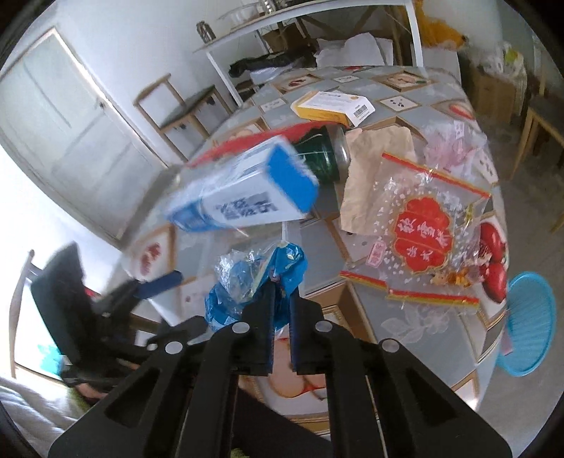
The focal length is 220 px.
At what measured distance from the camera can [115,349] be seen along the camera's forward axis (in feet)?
0.361

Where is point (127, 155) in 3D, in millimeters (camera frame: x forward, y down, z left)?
(1420, -653, 1290)

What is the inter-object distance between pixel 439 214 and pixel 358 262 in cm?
9.8

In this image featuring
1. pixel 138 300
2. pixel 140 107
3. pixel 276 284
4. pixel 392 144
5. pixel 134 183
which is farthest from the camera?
pixel 134 183

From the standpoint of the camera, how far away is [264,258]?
12.6 cm

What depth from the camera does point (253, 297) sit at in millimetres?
110

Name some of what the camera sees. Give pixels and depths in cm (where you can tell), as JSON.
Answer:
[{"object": "dark green can", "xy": [321, 155], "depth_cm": 21.6}, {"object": "blue basket", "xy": [529, 324]}, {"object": "yellow box", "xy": [331, 107], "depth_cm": 31.3}, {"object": "crumpled blue wrapper", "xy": [254, 282], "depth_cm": 11.7}, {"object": "red-printed clear bag", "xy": [423, 240]}]

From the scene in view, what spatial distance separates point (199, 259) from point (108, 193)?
5.687 feet

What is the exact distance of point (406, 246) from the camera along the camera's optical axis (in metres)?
0.175

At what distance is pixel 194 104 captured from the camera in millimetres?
1137

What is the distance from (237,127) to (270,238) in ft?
1.126

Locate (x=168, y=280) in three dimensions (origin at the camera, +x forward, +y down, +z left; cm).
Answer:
(21.8, 5.4, 12.5)

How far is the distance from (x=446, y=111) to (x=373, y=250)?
1.045 ft

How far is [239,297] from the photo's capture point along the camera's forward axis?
120mm

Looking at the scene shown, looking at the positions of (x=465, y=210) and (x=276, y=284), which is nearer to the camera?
(x=276, y=284)

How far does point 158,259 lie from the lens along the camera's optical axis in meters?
0.314

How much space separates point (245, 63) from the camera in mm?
1064

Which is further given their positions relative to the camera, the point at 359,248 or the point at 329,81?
the point at 329,81
